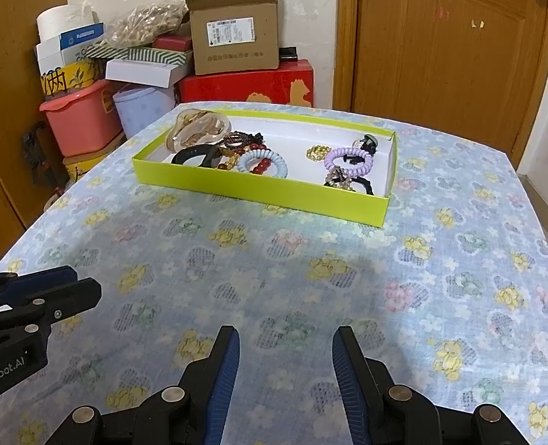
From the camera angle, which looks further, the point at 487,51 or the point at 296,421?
the point at 487,51

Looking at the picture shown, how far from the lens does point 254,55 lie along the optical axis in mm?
799

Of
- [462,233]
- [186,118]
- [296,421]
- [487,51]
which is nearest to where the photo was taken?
[296,421]

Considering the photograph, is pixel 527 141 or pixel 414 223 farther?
pixel 527 141

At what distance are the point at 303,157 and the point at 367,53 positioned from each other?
762mm

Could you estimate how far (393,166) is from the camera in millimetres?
302

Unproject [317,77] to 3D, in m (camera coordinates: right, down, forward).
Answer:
(0.148, -0.514, 0.986)

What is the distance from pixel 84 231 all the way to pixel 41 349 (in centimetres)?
22.2

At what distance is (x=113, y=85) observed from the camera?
31.47 inches

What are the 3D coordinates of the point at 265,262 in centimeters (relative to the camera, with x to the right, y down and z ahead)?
(-0.7, 3.1, 24.0)

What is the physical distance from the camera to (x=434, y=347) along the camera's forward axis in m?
0.175

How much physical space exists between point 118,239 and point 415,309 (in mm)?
266

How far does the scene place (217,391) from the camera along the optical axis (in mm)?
78

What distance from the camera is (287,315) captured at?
20.2cm

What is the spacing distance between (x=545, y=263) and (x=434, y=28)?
36.98 inches

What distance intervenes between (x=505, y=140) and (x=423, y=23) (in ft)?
2.119

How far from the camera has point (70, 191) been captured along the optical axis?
1.146ft

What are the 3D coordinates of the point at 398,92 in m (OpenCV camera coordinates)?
(0.433, -0.474, 0.963)

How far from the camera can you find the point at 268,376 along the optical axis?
0.557ft

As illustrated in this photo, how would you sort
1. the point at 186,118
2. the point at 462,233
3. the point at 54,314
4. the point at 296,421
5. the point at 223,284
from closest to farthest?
1. the point at 54,314
2. the point at 296,421
3. the point at 223,284
4. the point at 462,233
5. the point at 186,118

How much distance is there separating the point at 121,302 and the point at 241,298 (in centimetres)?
9.7

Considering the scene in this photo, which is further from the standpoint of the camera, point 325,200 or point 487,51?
point 487,51

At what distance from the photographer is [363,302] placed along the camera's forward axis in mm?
207
